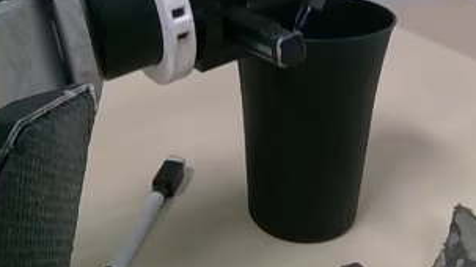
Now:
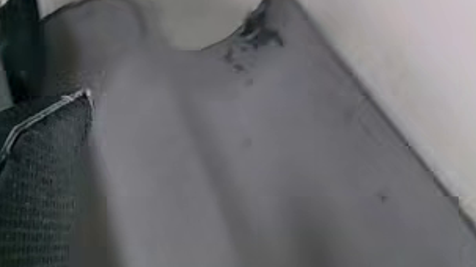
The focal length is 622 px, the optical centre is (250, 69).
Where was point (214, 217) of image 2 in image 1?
out of view
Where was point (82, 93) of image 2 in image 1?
on the gripper
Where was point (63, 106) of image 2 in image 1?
on the gripper
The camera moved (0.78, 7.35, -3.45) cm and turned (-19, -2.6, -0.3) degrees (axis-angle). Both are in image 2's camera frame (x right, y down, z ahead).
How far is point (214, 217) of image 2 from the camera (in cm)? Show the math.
Match in image 1: out of view, so can't triangulate
Depth by eye: about 19.8 cm
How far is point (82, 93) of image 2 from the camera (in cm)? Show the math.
Match in image 1: it moves with the camera, so can't triangulate
Depth by eye: about 9.7 cm
